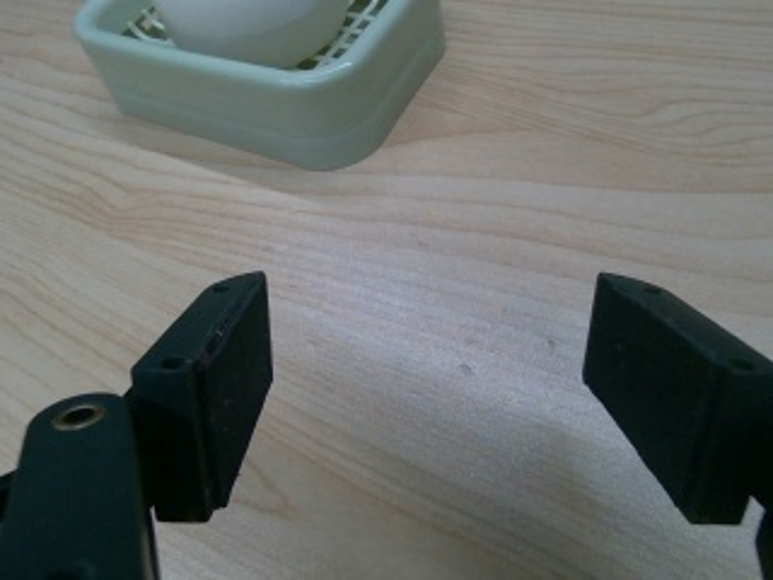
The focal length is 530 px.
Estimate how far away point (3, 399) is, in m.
0.147
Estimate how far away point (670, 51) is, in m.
0.182
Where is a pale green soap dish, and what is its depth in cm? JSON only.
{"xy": [310, 114], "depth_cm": 15.7}
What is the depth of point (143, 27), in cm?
20.6
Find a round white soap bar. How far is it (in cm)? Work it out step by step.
Pixel: (271, 32)
Endpoints: (170, 33), (334, 33)
Apparent span = 334 − 170 = 164 px
Physical span ≈ 5.3 cm
Depth = focal length × physical span ÷ apparent span = 530 × 5.3 ÷ 164 = 17.1 cm
